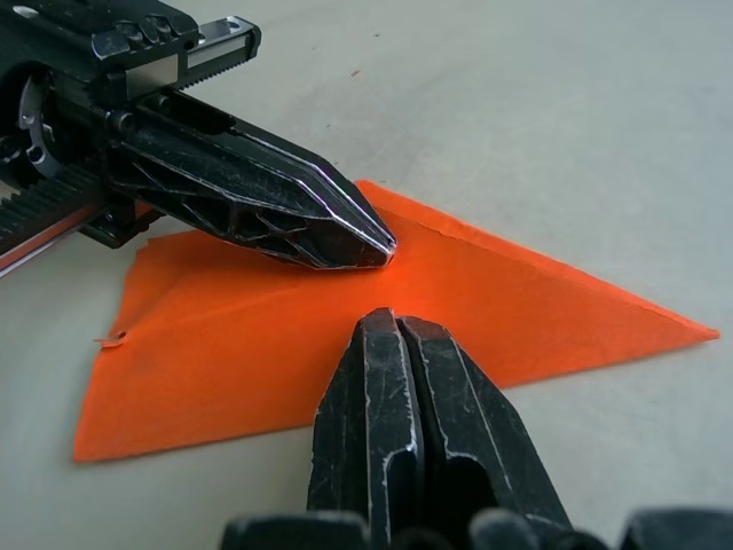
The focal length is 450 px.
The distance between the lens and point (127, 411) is 11.2 centimeters.
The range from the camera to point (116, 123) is 10.7 centimeters.
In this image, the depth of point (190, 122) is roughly 11.7 centimeters.
